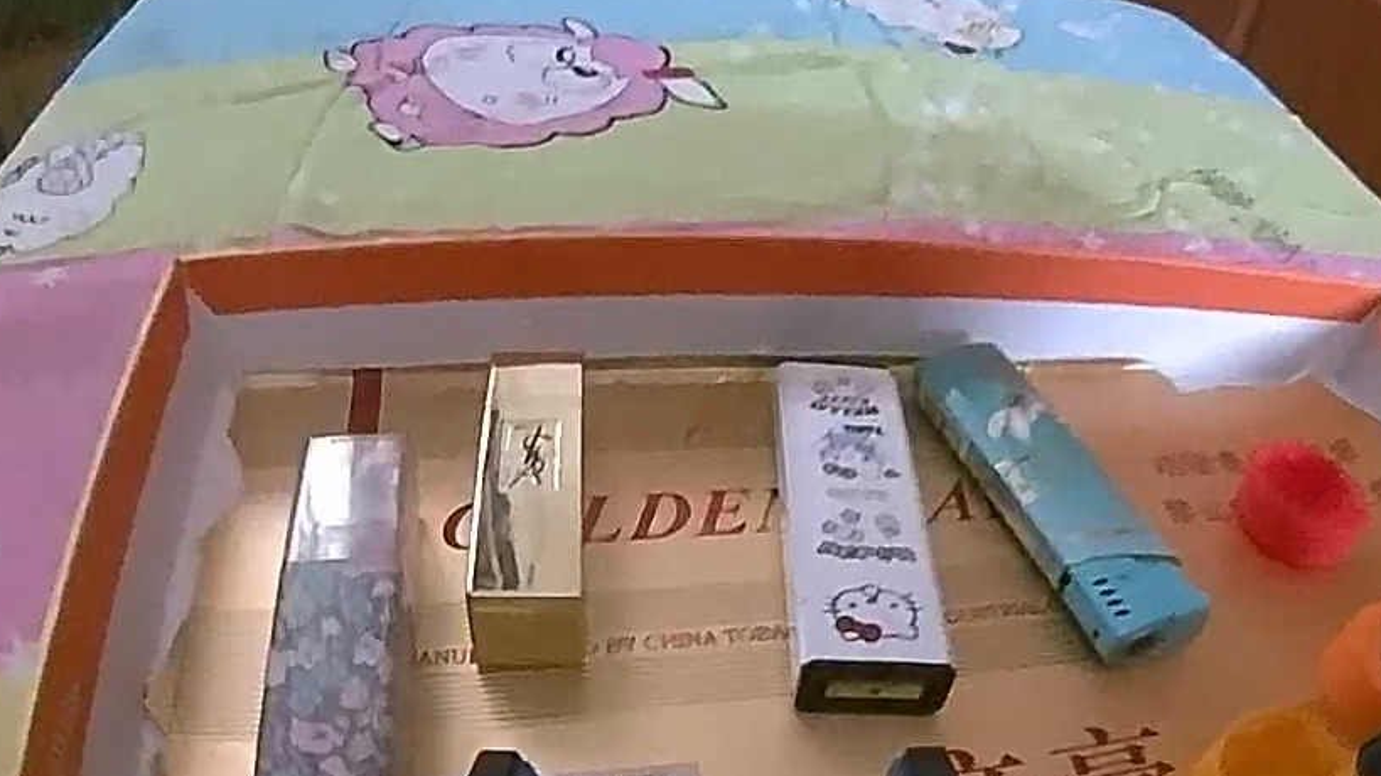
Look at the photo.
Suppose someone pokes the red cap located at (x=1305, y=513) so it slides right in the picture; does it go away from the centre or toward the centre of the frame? away from the centre
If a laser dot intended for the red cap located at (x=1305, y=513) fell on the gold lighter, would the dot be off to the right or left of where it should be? left
